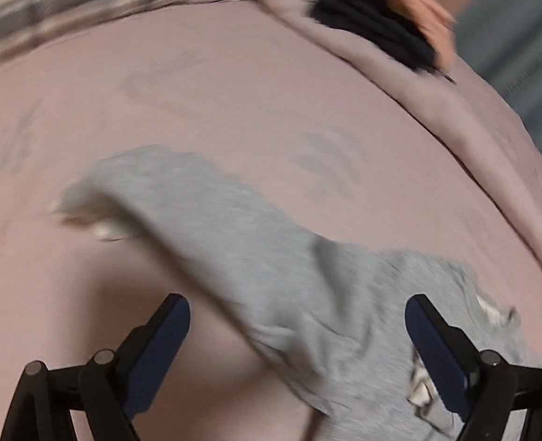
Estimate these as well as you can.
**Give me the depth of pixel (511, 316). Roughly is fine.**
12 inches

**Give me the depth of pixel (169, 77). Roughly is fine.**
12 inches

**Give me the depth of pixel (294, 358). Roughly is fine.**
8 inches

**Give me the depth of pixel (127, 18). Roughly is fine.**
13 inches

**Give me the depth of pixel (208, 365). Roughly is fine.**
7 inches

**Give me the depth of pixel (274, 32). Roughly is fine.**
18 inches

